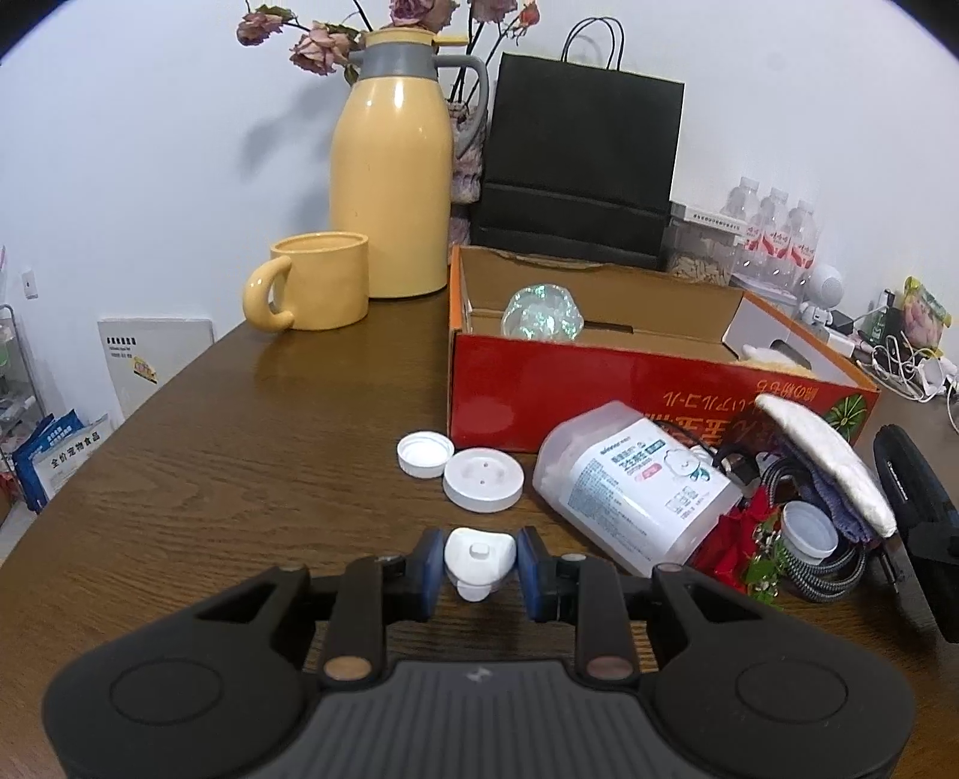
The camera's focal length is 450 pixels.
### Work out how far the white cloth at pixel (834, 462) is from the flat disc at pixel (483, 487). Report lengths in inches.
About 7.3 inches.

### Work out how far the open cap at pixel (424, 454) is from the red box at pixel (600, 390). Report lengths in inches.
About 3.9 inches.

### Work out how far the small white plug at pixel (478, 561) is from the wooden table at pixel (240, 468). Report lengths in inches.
About 6.4 inches.

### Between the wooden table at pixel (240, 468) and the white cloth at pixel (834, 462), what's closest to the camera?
That would be the white cloth.

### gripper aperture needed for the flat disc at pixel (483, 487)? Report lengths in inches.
About 1.6 inches across.

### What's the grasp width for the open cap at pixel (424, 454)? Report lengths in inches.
About 1.2 inches, judging by the image.

